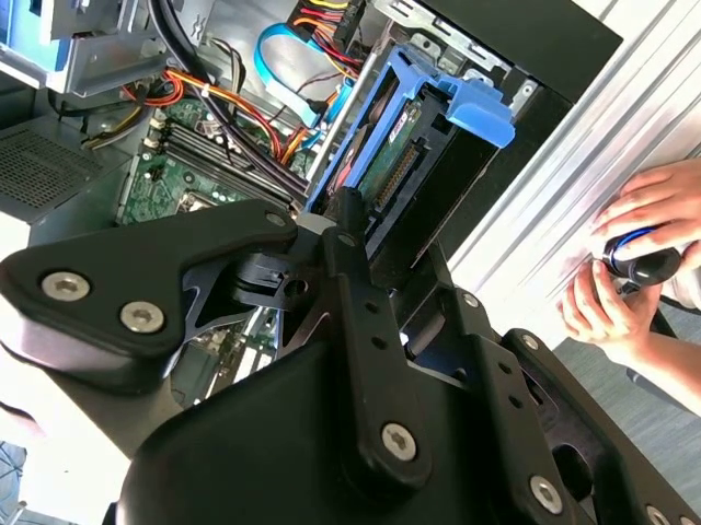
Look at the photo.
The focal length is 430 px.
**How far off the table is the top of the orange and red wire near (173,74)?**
Its top is 4.0 inches up.

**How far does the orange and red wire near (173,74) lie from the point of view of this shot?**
The depth is 12.0 inches.

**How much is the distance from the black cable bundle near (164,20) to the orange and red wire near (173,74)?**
They're about 1.7 inches apart.

